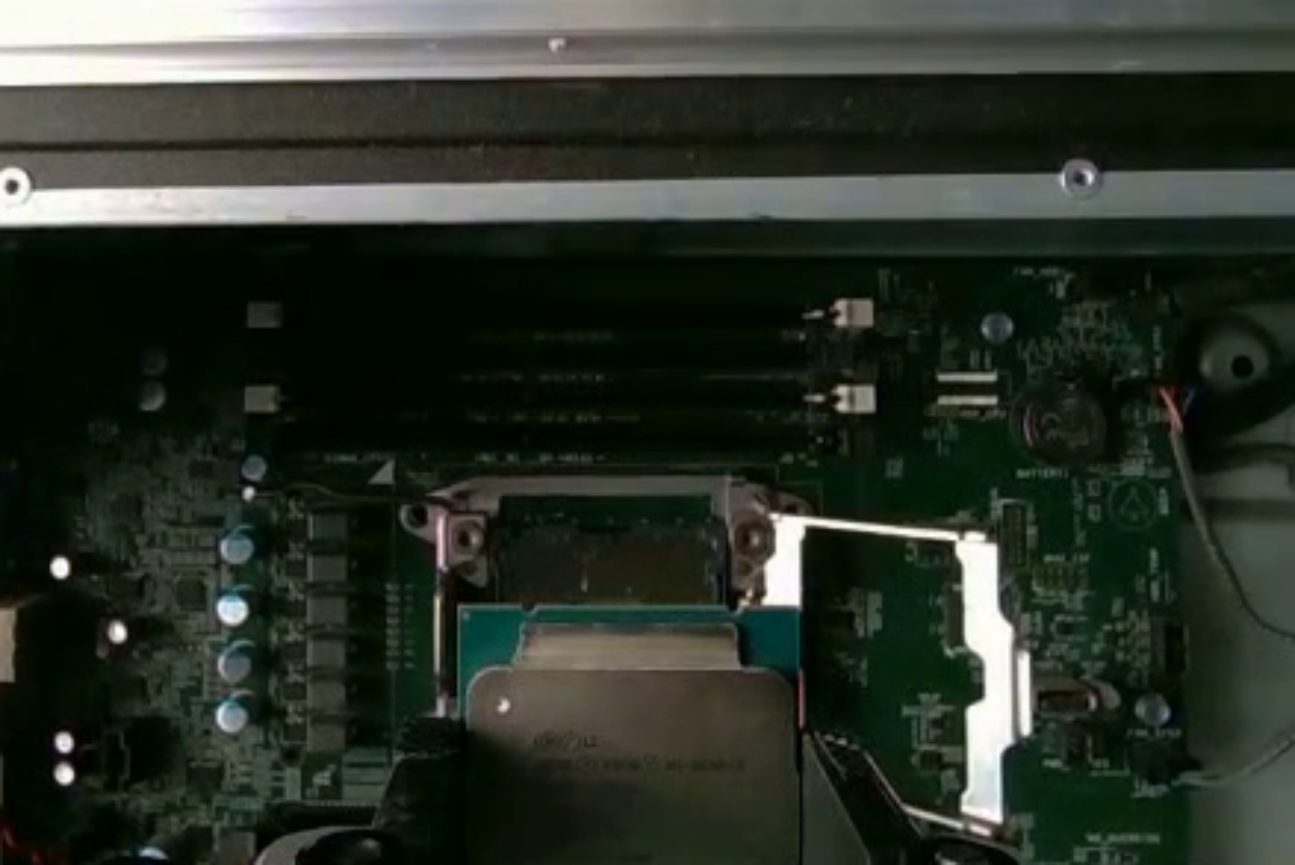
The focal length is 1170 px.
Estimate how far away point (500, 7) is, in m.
0.322
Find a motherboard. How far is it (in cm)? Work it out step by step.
Position in the image: (314, 464)
Opposite edges: (3, 559), (1174, 583)
Span in the image = sqrt((1174 - 3)^2 + (583 - 559)^2) = 1171 px
Actual span ≈ 29.4 cm
Distance from the camera = focal length * actual span / span in the image = 1170 * 29.4 / 1171 = 29.4 cm
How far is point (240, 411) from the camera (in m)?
0.297
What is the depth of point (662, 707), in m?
0.145
